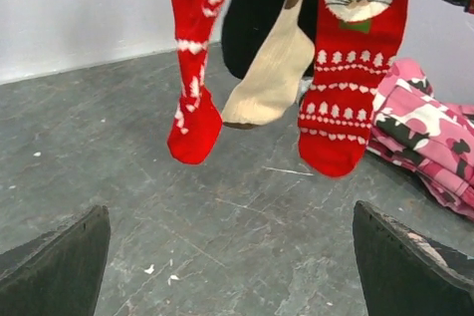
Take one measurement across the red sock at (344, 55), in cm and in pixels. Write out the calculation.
Physical span ≈ 7.1 cm
Endpoints: (316, 51), (390, 63)
Span in pixels = √((390 − 316)² + (63 − 51)²) = 75 px
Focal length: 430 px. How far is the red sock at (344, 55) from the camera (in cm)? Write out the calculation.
Depth = focal length × physical span / span in pixels = 430 × 7.1 / 75 = 40.7 cm
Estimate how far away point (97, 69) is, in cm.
64.8
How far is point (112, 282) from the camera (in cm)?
40.6
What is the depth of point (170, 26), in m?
0.731
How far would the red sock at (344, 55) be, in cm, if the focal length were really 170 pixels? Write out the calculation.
Depth = focal length × physical span / span in pixels = 170 × 7.1 / 75 = 16.1 cm
